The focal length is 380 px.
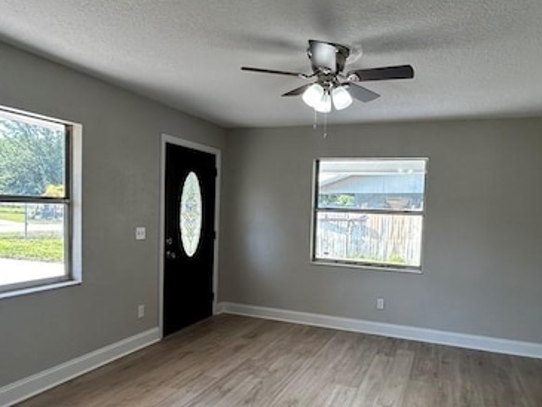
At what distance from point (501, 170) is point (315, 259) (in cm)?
241

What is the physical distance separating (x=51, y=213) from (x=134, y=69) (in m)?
1.34

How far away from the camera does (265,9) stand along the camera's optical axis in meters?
2.08

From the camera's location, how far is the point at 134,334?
3.91 meters

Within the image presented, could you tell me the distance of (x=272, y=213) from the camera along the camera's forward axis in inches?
201

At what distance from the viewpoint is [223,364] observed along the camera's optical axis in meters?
3.57

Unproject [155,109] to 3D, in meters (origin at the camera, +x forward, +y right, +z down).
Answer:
(4.13, -1.15, -0.95)

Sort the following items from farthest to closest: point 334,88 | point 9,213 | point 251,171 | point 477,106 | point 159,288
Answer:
point 251,171 > point 159,288 > point 477,106 > point 9,213 > point 334,88

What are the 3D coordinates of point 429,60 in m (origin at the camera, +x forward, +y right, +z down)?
(2.56, 1.10, -0.98)

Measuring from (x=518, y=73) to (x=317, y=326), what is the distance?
3.50m

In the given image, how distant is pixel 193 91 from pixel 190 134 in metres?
1.04

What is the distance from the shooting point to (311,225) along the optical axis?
4.89 m

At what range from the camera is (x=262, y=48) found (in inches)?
101

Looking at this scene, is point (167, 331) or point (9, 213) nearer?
point (9, 213)

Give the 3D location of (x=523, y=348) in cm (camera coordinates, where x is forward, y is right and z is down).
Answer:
(372, 274, 157)

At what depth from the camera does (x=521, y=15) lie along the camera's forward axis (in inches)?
75.1

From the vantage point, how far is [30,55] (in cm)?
303

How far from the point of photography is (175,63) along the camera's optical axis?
117 inches

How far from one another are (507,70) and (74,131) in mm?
3431

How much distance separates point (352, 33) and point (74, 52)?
6.49 feet

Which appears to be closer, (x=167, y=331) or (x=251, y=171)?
(x=167, y=331)

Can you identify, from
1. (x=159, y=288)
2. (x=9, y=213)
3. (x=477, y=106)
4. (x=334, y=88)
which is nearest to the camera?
(x=334, y=88)

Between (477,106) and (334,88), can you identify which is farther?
(477,106)
